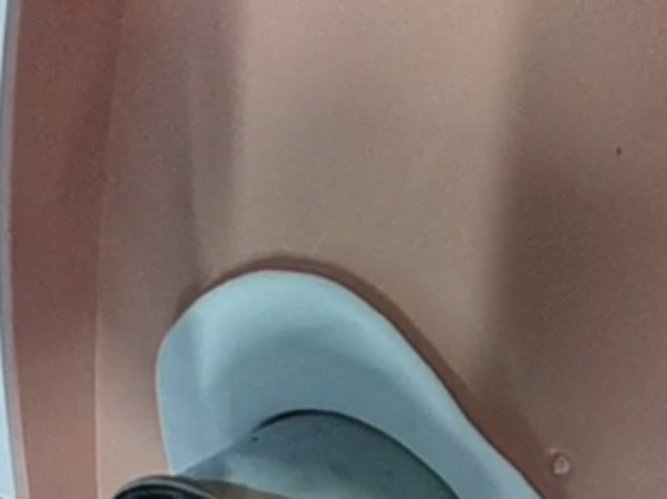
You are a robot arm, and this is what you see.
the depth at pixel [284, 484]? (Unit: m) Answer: approx. 0.099 m
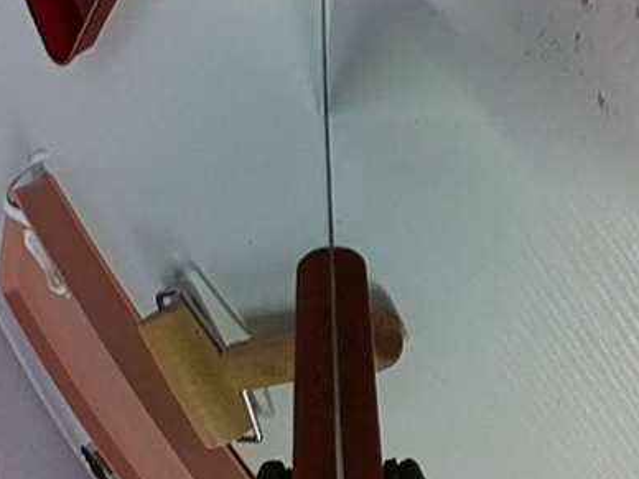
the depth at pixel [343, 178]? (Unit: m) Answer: approx. 0.243 m
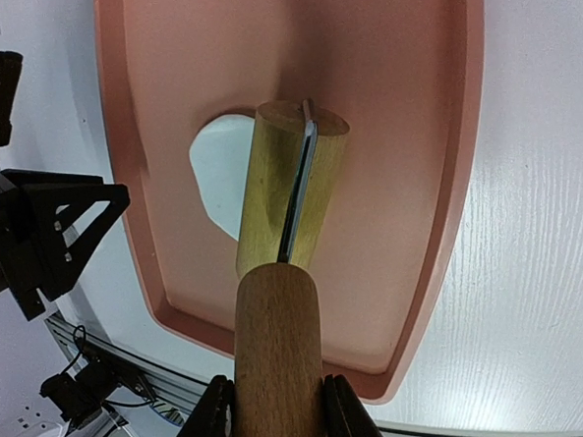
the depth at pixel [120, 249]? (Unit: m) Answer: approx. 0.325 m
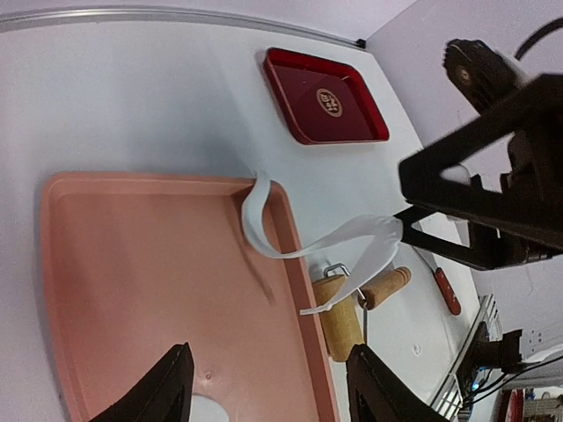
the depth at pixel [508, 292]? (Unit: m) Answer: approx. 0.570 m
